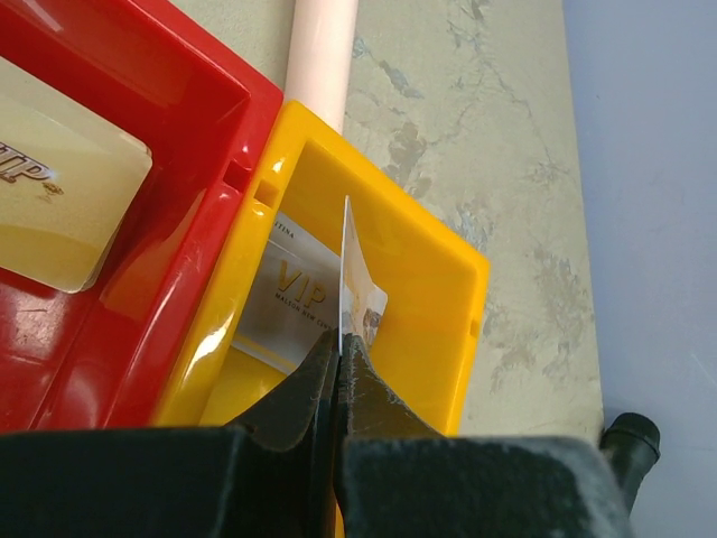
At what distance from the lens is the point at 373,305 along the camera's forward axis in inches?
8.40

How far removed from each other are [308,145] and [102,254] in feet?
0.25

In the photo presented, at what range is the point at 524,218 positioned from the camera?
0.39 m

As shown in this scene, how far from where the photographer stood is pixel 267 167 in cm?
12.9

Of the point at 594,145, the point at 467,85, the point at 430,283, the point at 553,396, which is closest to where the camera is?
the point at 430,283

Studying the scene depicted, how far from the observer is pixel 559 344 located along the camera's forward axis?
41.1 centimetres

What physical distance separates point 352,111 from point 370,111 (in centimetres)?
1.6

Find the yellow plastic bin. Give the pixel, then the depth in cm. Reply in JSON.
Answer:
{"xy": [392, 184], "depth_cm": 16.5}

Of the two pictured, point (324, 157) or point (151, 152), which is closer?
point (324, 157)

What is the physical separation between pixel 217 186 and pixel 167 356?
0.05 m

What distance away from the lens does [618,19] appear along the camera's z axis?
0.47 meters

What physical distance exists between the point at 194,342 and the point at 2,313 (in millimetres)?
86

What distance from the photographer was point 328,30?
218 mm

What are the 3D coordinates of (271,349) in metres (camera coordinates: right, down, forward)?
(-0.038, 0.031, 0.177)

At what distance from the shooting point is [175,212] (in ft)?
0.43

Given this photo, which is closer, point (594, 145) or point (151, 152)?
point (151, 152)

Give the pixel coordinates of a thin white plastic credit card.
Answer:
[356, 280]

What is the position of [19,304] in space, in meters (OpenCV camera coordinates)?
(-0.119, 0.011, 0.149)

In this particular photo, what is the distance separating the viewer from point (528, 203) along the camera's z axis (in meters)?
0.40
